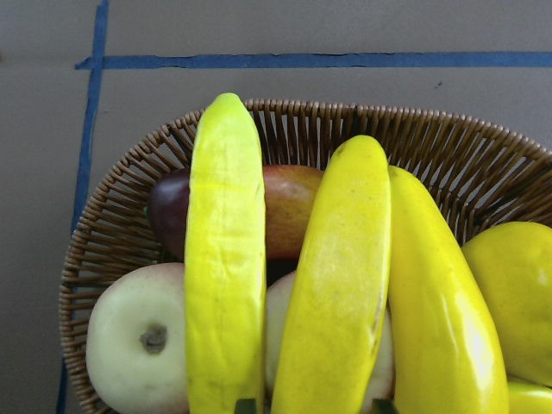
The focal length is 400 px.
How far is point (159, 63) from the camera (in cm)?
29.0
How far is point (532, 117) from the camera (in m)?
0.25
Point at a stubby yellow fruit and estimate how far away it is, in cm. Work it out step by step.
Location: (518, 292)
Edges: (507, 223), (507, 373)
Size in the image = 373 - 223 = 150 px
Physical size ~ 7.0 cm
Distance from the camera = focal length * physical size / size in the image = 400 * 7.0 / 150 = 18.7 cm
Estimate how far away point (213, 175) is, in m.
0.17
